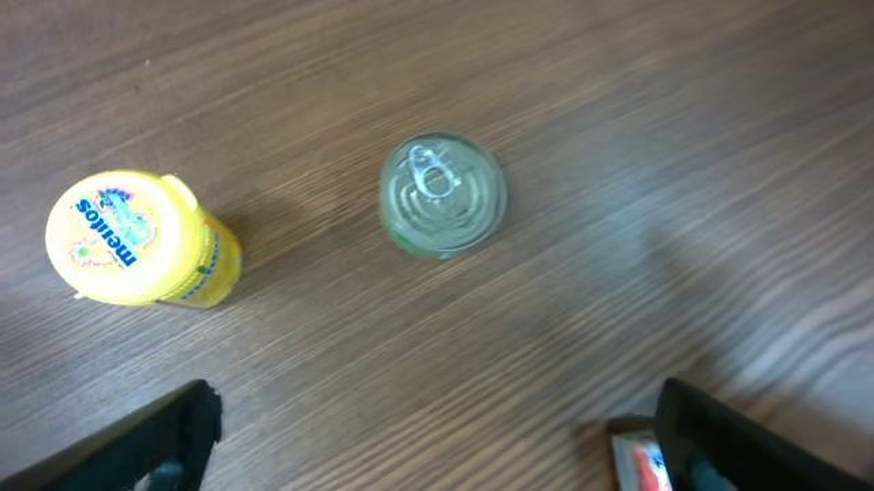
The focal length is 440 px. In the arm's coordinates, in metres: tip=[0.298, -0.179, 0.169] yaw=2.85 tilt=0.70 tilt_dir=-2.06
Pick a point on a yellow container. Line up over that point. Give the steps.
Yellow container: pixel (141, 247)
Spot straight below the gripper: (388, 367)
Offset right in the picture ≈ -0.104 m
Offset up in the picture ≈ 0.050 m
Picture right, in the arm's axes = (cos(yaw), sin(yaw)) = (cos(2.85), sin(2.85)) = (-0.958, 0.287)
Picture up, in the arm's axes = (-sin(yaw), cos(yaw)) = (-0.287, -0.958)
Move = offset right × picture right + offset up × picture up = -0.104 × (-0.958, 0.287) + 0.050 × (-0.287, -0.958) = (0.085, -0.078) m
New position = tip + move = (0.298, -0.179) + (0.085, -0.078) = (0.383, -0.257) m
Distance to move = √(0.085² + (-0.078)²) = 0.115 m
Lined up to begin with (within 0.02 m)? 0.115 ≥ 0.02, so no
